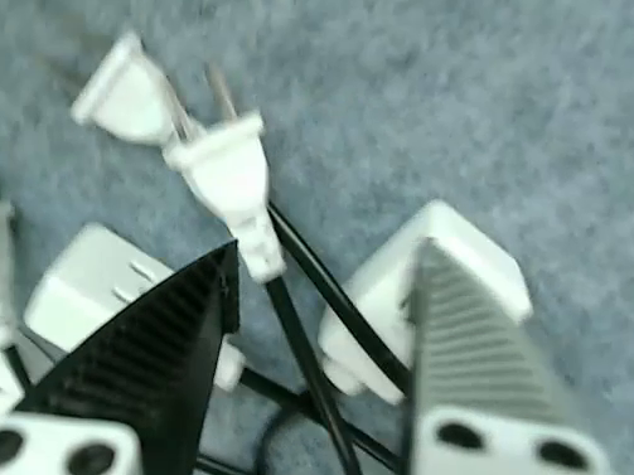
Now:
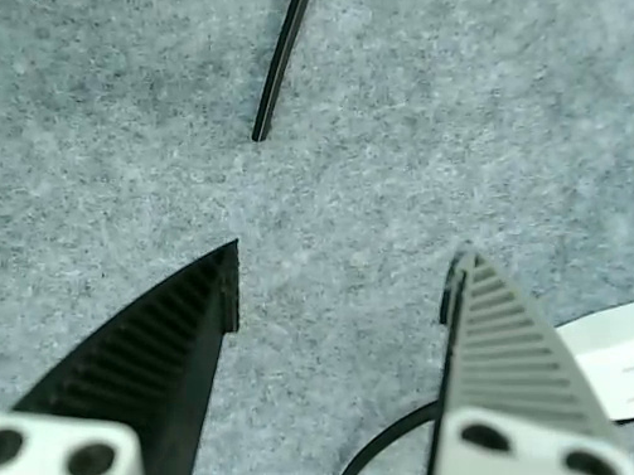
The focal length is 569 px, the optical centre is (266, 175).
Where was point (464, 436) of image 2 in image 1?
on the gripper
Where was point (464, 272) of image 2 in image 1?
on the gripper
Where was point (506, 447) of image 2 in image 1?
on the gripper
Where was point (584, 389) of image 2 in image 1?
on the gripper
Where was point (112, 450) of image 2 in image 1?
on the gripper
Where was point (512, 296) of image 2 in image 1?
on the gripper
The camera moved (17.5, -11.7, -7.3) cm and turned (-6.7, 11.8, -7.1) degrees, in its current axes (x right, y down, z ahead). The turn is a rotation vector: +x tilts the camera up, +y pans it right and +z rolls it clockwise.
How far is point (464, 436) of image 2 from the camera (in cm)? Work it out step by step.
Match in image 1: it moves with the camera, so can't triangulate
Estimated depth ≈ 7.4 cm
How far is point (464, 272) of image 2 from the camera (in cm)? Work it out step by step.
Match in image 1: it moves with the camera, so can't triangulate
Estimated depth ≈ 11.5 cm
